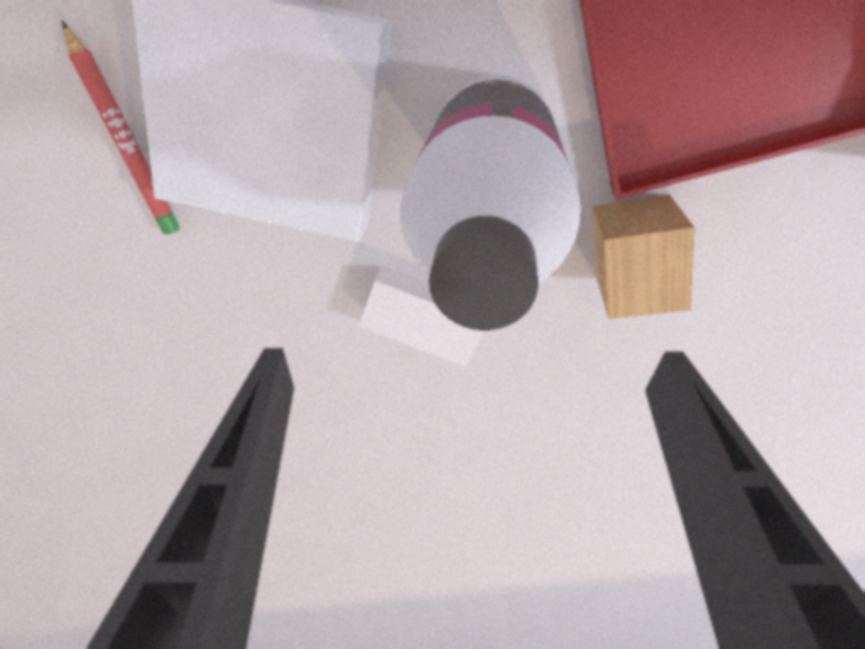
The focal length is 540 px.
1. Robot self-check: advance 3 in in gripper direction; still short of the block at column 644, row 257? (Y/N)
Y.
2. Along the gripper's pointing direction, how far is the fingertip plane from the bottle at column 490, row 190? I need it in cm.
Approximately 6.6 cm.
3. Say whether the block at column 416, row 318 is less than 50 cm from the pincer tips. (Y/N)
Y.
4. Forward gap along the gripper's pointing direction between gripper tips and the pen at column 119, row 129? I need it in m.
About 0.203 m.
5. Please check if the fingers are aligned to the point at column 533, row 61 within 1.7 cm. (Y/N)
N.
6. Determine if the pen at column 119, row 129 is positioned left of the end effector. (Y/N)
Y.
